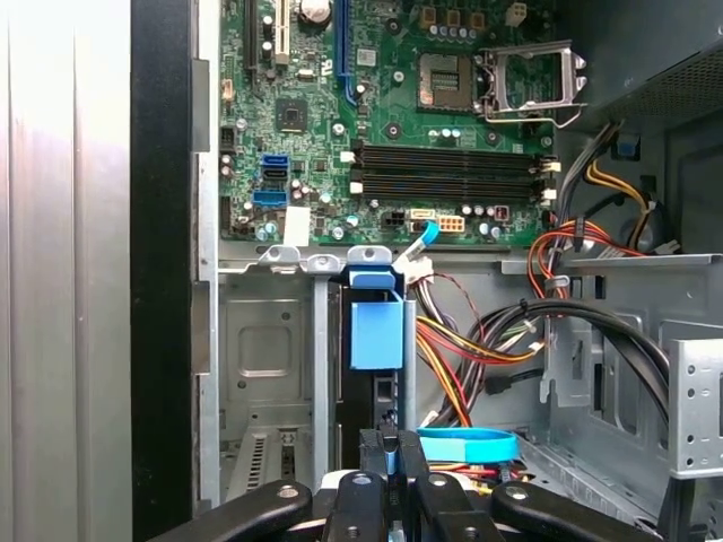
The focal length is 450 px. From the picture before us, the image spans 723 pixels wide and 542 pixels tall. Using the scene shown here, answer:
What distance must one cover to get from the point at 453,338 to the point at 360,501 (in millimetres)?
187

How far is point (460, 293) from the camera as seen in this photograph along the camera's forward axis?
338 mm

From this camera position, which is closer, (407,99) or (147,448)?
(147,448)

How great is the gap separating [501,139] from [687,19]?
0.123m

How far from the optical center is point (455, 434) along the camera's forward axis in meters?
0.227

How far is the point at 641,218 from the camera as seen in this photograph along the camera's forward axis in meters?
0.303

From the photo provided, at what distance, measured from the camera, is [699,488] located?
8.37 inches

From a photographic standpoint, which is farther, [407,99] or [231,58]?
[407,99]

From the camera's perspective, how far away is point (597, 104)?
30.1 centimetres

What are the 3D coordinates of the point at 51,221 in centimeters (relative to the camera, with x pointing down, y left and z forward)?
(-3.7, 21.0, 29.9)

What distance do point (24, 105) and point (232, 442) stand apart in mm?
268

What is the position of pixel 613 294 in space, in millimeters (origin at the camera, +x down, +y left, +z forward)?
(11, -158, 277)

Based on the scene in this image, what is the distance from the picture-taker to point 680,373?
0.190 metres

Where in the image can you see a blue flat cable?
(468, 445)

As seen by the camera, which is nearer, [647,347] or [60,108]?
[647,347]

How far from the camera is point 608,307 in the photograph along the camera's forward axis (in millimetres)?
281

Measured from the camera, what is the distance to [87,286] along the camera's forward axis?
30.3cm

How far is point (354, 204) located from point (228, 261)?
0.095 m
